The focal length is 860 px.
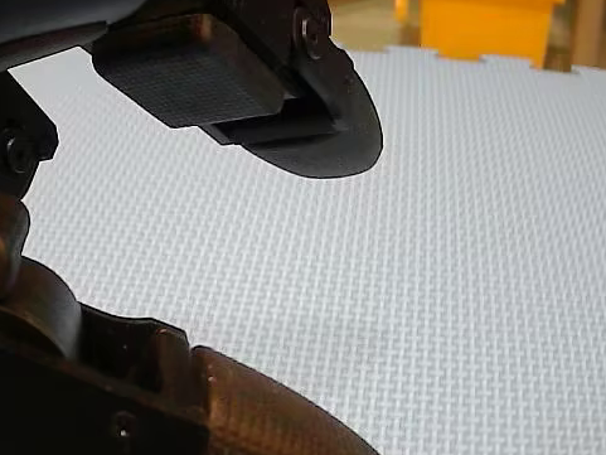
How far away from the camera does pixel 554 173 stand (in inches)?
14.59

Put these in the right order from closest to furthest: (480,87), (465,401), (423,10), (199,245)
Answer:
(465,401), (199,245), (480,87), (423,10)

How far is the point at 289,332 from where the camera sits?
28.8cm

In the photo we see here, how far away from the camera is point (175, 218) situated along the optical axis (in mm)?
344

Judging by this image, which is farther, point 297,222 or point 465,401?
point 297,222

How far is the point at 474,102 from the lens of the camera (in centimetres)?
42.8

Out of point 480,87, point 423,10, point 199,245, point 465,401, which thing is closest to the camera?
point 465,401

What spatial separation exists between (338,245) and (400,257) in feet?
0.081

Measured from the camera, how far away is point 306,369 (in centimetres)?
27.4

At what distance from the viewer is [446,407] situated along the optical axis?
0.258 metres

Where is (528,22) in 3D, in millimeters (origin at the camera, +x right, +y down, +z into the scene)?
(480, -435, 1669)

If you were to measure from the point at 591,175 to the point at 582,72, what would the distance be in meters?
0.123

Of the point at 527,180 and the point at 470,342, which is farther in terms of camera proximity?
the point at 527,180

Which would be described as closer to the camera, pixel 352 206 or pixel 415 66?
pixel 352 206

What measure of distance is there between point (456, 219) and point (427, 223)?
0.043ft

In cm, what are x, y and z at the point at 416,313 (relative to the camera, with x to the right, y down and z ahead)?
(4.0, 3.0, 29.6)

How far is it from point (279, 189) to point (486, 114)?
0.125 metres

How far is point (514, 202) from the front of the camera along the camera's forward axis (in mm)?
351

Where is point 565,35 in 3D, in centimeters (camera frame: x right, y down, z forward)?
(62.6, -45.8, 185.5)

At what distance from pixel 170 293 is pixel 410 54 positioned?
0.786 feet

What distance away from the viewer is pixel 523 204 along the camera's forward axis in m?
0.350

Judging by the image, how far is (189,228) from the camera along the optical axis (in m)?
0.338

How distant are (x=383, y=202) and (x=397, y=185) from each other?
0.048ft
